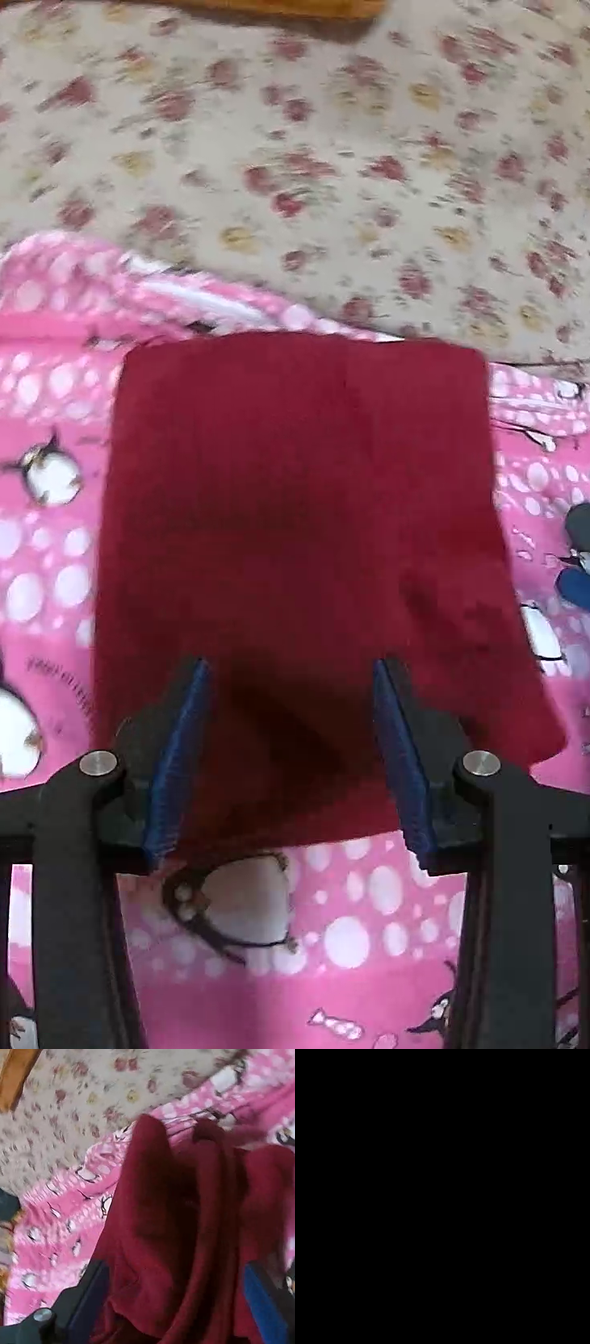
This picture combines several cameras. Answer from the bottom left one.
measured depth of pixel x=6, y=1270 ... 78.7 centimeters
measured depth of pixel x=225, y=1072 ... 24.3 centimeters
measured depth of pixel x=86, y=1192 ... 54.0 centimeters
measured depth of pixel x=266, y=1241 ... 15.5 centimeters
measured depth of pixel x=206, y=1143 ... 19.6 centimeters
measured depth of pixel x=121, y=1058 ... 33.2 centimeters
